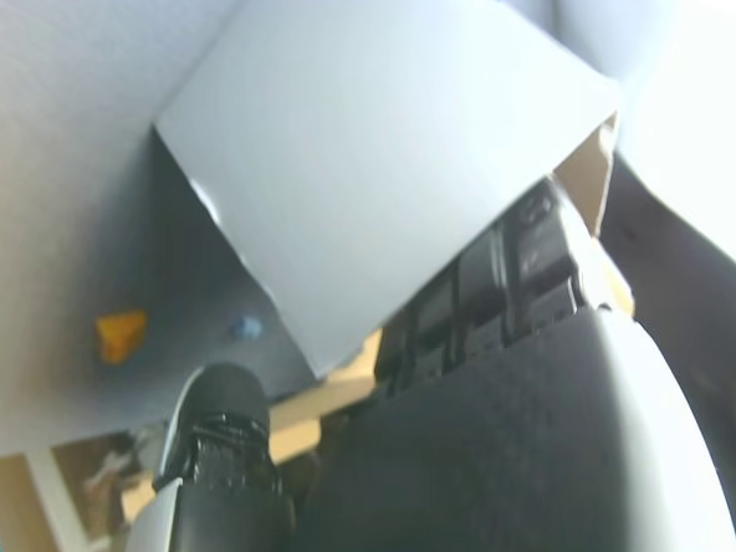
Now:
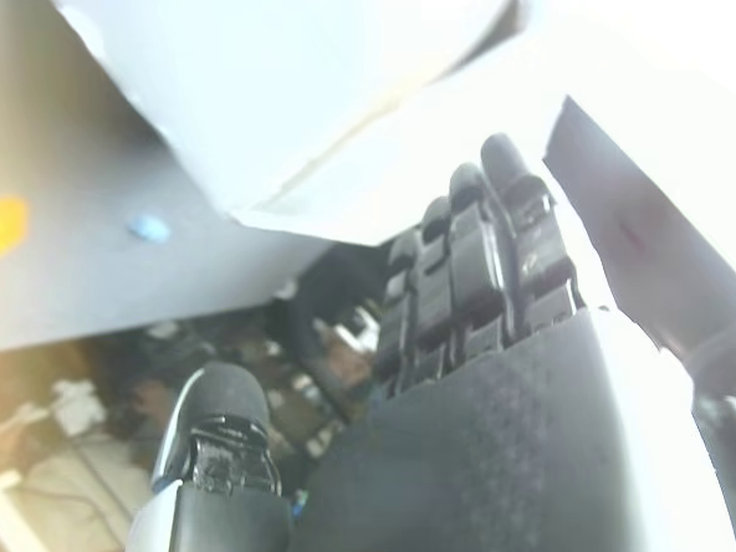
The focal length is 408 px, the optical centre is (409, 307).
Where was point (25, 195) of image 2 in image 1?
[145, 310]
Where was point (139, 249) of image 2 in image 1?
[235, 345]
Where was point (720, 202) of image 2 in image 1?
out of view
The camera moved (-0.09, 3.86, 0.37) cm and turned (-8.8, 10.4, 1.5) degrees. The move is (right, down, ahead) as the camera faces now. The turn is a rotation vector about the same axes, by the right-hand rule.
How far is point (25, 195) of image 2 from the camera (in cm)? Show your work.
Match in image 1: (145, 310)
Lens distortion: too large to triangulate
Depth by eye: about 27.1 cm
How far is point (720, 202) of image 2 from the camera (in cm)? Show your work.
Match in image 1: out of view, so can't triangulate
Depth by eye: about 39.8 cm
